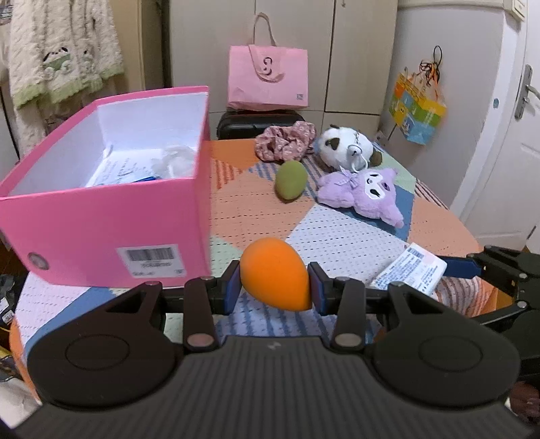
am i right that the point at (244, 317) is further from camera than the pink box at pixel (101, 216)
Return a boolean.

true

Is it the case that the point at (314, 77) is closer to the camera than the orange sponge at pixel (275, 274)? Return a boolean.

false

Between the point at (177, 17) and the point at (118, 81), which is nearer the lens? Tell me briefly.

It's the point at (177, 17).

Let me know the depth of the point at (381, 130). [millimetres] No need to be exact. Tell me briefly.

The point at (381, 130) sits about 1245 mm away.

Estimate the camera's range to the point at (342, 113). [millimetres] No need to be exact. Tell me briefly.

1169 mm, roughly.

